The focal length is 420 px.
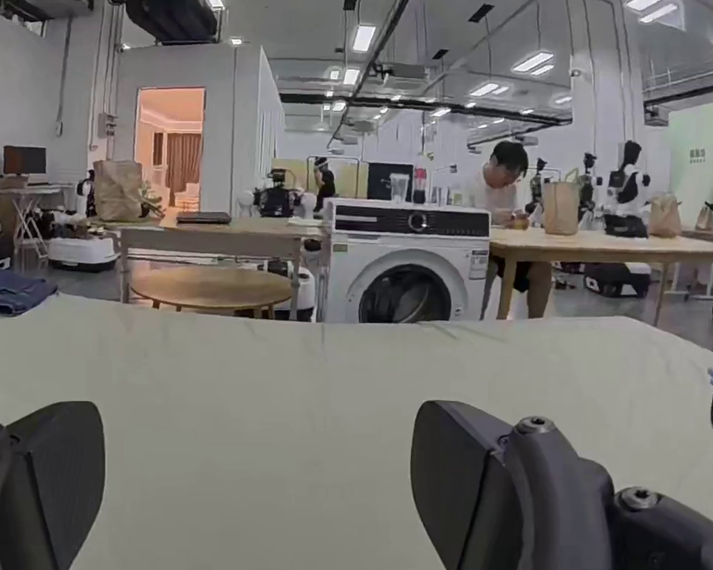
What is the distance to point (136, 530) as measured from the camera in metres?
0.316

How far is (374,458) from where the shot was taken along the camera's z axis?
1.667ft

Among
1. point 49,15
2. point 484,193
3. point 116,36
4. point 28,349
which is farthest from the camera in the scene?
point 116,36

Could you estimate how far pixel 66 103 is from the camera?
4.599m

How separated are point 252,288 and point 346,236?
1.888ft

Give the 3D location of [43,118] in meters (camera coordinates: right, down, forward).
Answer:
(-4.329, -2.267, 4.403)

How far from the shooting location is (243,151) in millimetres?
5890

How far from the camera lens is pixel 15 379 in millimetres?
487

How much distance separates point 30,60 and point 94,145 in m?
1.618

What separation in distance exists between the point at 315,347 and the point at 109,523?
1.919ft

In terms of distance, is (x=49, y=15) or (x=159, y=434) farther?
(x=49, y=15)

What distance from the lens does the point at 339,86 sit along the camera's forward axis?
7927mm

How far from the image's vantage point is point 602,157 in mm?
5693

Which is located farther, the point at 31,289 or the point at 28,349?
the point at 31,289

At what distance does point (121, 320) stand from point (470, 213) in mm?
1177

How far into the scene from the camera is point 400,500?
432 mm

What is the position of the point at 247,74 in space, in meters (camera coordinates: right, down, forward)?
(-1.564, -3.190, 5.655)

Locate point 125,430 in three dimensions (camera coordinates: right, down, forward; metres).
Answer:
(-0.280, 0.197, 0.464)

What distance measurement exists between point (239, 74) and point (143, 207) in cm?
504.5

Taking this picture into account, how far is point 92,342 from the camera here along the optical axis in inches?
27.29

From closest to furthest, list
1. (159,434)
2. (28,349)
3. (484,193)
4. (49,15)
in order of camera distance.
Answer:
(159,434)
(28,349)
(484,193)
(49,15)

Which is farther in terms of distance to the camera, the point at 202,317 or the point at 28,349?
the point at 202,317

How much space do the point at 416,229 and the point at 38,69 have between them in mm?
5978
